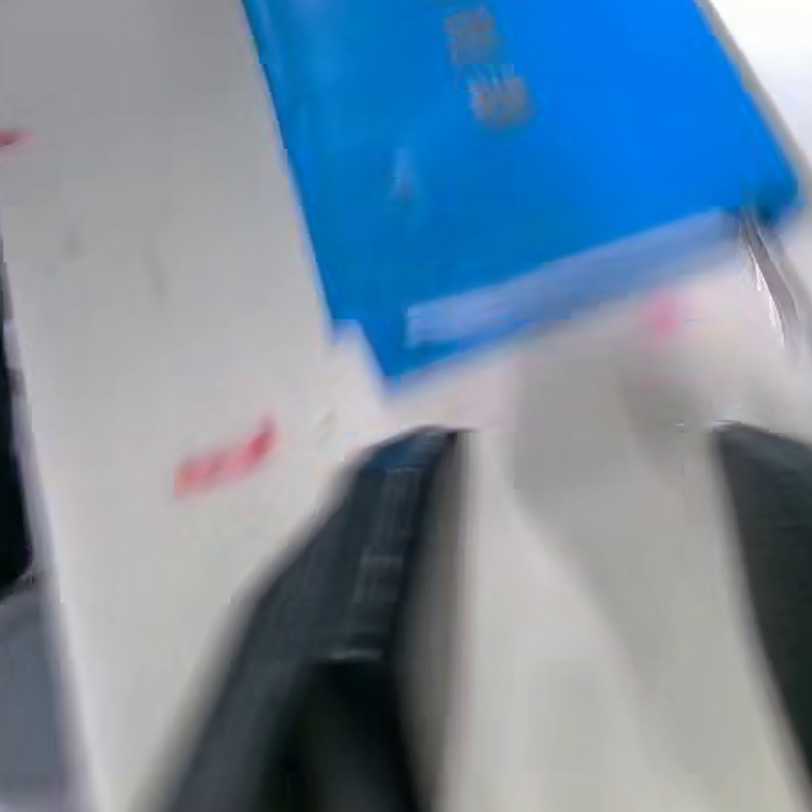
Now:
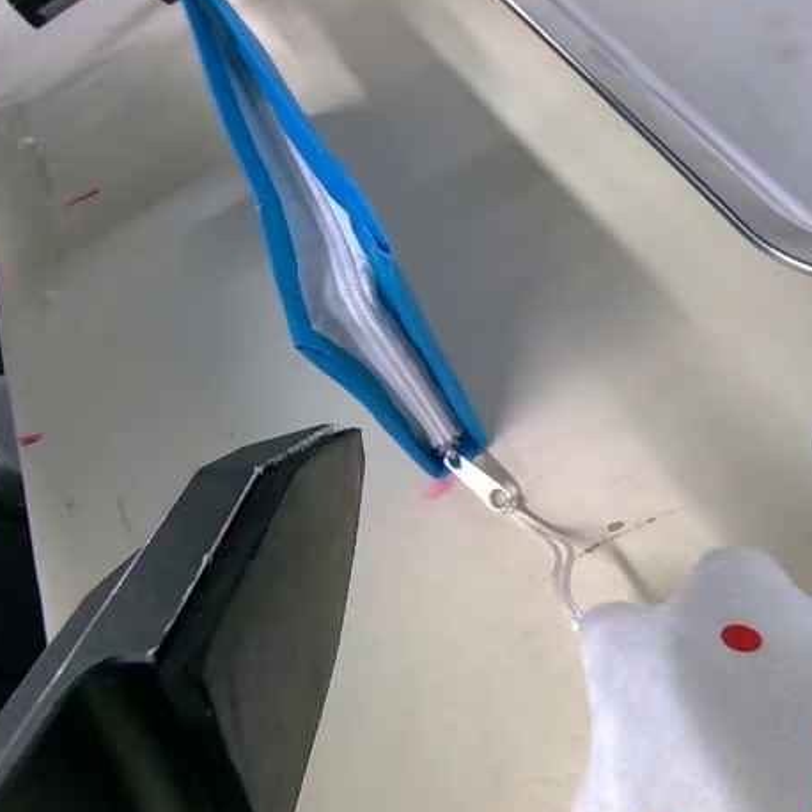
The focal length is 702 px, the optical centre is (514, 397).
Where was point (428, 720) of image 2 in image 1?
[648, 611]
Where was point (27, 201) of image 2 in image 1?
out of view
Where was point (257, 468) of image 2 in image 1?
on the gripper
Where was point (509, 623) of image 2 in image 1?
hidden
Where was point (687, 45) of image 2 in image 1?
out of view
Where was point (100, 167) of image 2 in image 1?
out of view
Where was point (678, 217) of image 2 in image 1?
out of view
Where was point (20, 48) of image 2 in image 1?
out of view
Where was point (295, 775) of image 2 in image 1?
on the gripper
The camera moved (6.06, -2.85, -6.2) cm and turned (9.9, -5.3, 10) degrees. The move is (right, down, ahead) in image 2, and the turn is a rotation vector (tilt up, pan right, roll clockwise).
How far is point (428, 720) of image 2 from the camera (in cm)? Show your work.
Same point in image 1: (648, 611)
Lens distortion: small
Corrected for the turn = (648, 611) rotated by (-9.9, 5.3, -10) degrees = (779, 723)
Disparity in x = 779 - 428 = 351 px
Pixels from centre = 779 - 514 = 265 px
Depth = (focal length * move right - pixels from centre * move ahead) / disparity = (702 * 6.06 - 265 * (-6.2)) / 351 = (4254.12 - (-1643)) / 351 = 5897.12 / 351 = 16.8 cm
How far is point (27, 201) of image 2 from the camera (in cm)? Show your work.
Same point in image 1: out of view, so can't triangulate
Estimated depth: about 29.5 cm
